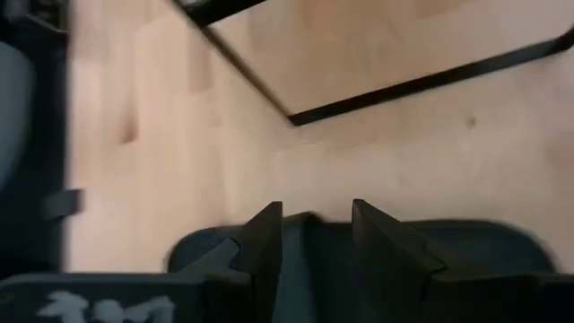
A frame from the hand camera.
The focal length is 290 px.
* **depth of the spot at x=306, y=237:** 7.8 in.
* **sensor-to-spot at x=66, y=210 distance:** 11.8 in.
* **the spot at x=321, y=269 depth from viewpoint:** 7.8 in.
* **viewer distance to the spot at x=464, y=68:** 8.5 in.
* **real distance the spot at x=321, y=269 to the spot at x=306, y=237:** 1.0 in.
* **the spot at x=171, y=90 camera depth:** 11.5 in.
